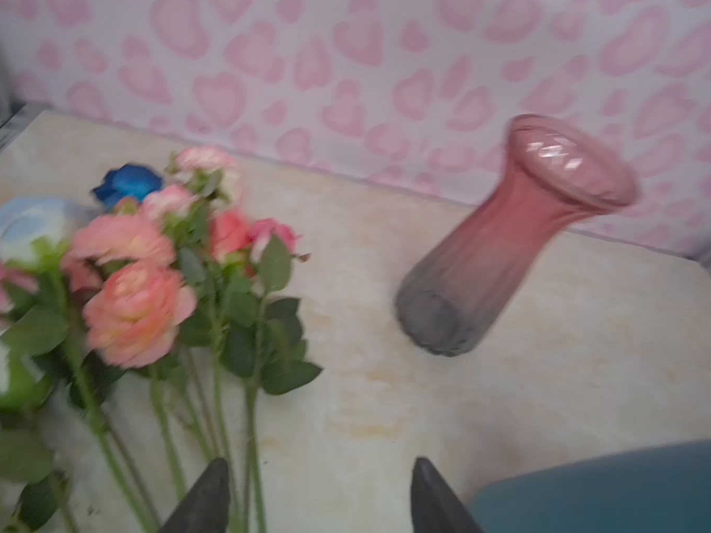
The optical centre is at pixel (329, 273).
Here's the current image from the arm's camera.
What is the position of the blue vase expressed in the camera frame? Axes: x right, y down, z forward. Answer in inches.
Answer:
(6.3, 3.6, 5.7)
